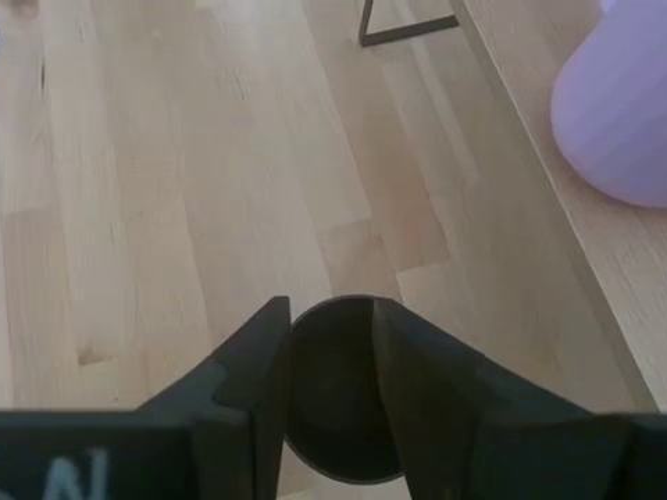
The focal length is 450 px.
Query: on the wrist cam picture how far up or down is the lilac handled mug from where the fingers aim
A: down by 52 millimetres
B: up by 52 millimetres
Result: B: up by 52 millimetres
Query: how much left or right till im lined up with the lilac handled mug
A: left by 101 millimetres
B: right by 101 millimetres
Result: B: right by 101 millimetres
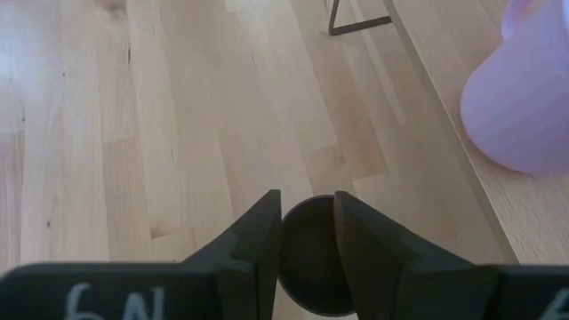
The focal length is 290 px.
Query: on the wrist cam picture how far up or down is the black cup from where the fingers aim
A: up by 72 millimetres
B: down by 72 millimetres
Result: B: down by 72 millimetres
Query: how much left or right till im lined up with the lilac handled mug
A: left by 112 millimetres
B: right by 112 millimetres
Result: B: right by 112 millimetres
